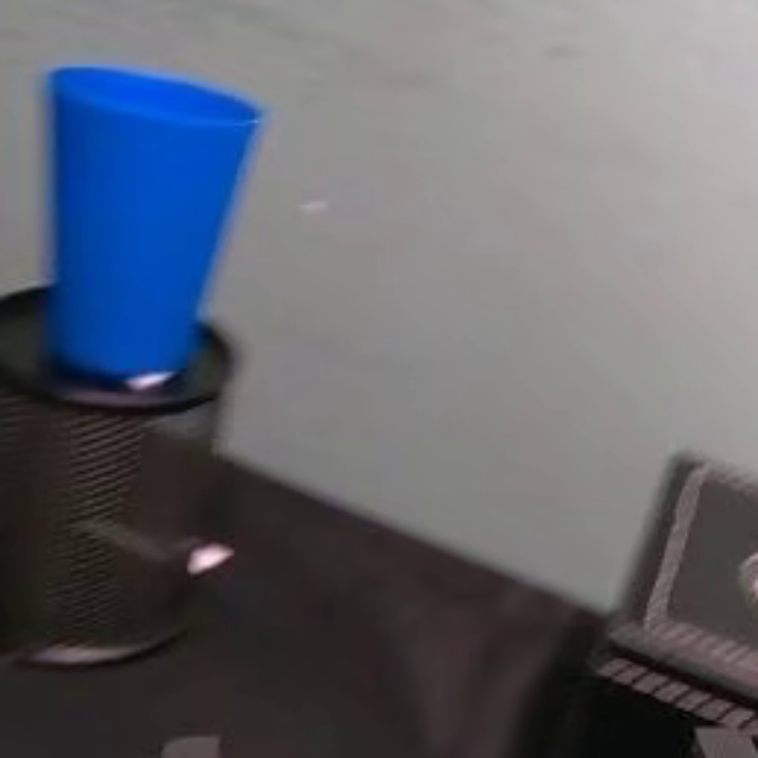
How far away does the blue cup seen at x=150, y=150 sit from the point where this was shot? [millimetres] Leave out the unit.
311

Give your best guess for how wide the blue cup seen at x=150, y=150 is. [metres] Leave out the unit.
0.049

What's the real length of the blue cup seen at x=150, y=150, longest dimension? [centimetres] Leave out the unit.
9.4

